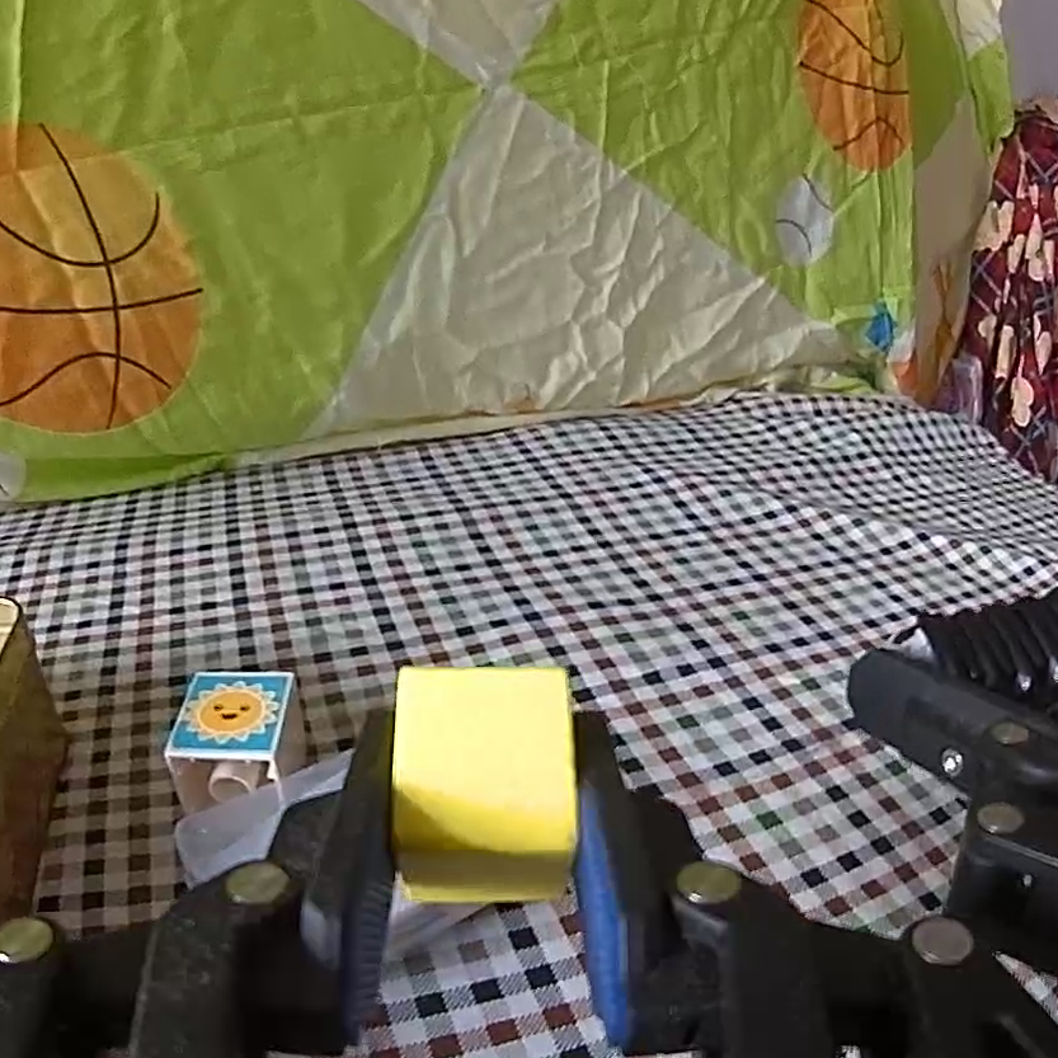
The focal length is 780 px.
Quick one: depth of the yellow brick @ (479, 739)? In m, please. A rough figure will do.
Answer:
0.10 m.
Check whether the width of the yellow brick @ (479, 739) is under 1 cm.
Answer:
No.
